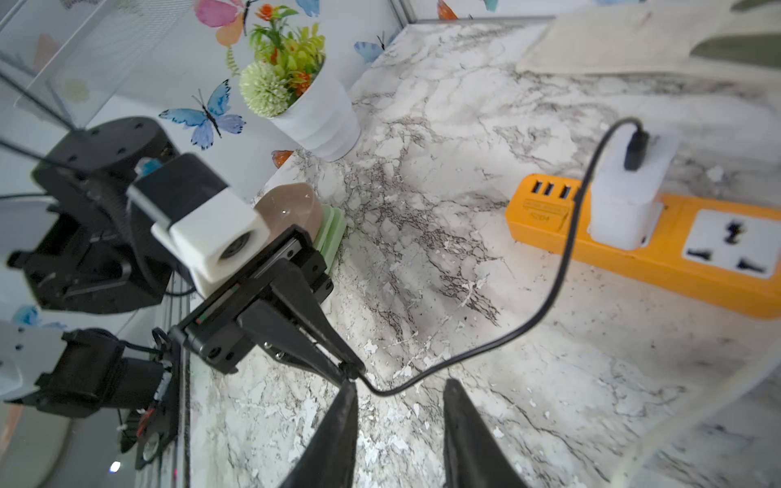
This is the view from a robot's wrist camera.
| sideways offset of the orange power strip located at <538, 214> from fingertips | right 11.6 centimetres |
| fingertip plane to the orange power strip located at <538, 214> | 14.4 centimetres |
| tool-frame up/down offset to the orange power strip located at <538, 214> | up 0.9 centimetres |
